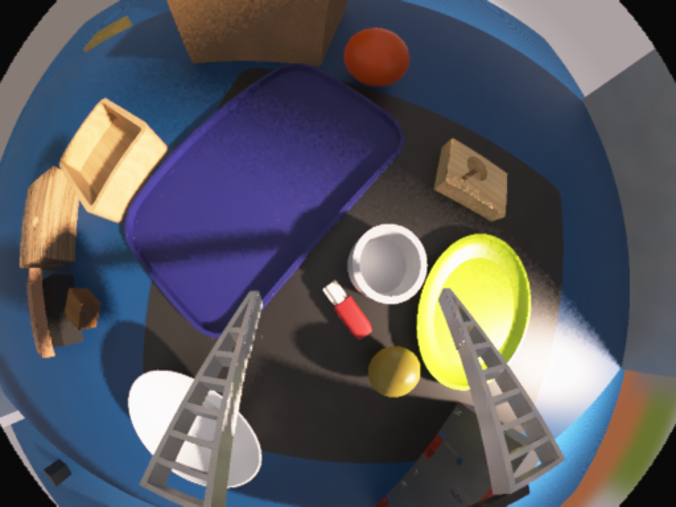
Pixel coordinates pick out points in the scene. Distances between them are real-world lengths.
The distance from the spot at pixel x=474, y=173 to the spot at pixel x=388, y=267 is 11.0 cm.
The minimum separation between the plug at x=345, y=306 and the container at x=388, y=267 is 0.7 cm.
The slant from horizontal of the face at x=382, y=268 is 0 deg.
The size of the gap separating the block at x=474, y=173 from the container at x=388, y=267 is 6.4 cm.
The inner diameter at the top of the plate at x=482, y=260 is 14.2 cm.
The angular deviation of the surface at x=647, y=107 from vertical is 0 deg.
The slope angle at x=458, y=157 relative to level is 0 deg.
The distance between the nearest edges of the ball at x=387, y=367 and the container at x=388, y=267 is 3.5 cm.
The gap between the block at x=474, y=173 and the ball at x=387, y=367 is 14.2 cm.
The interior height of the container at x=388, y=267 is 2.5 cm.
